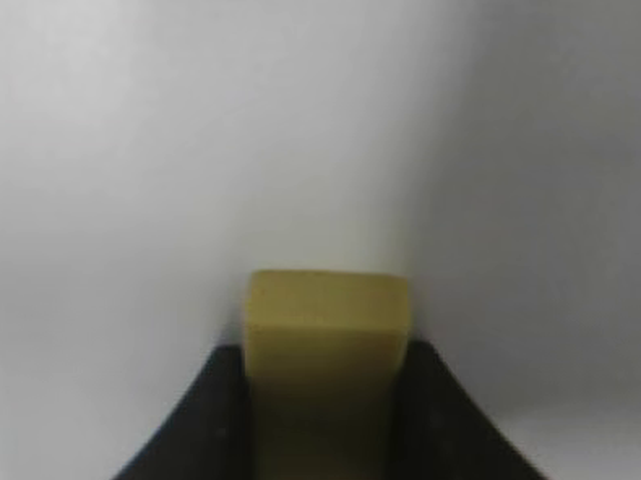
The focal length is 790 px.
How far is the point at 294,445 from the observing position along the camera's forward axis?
0.365 feet

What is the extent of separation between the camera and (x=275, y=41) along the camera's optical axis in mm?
87

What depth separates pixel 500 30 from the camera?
8.6 centimetres

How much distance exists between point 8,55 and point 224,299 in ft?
0.129

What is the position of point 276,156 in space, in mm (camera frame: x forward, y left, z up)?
(95, 5, 10)

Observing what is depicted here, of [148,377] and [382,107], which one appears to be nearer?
[382,107]

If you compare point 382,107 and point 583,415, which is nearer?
point 382,107

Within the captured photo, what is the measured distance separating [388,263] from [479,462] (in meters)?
0.028

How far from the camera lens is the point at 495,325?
108 millimetres

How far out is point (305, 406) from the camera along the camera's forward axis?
0.351ft

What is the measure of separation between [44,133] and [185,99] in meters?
0.017

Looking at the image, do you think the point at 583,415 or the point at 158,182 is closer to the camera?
the point at 158,182

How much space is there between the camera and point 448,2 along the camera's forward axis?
8.5cm

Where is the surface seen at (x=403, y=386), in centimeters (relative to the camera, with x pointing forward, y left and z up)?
(10.5, -1.1, -1.9)

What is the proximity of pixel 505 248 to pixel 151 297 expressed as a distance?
47mm

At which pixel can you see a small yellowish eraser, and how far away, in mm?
[322,380], 104 mm

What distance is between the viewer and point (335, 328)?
10.0cm

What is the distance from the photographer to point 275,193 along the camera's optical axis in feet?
0.319
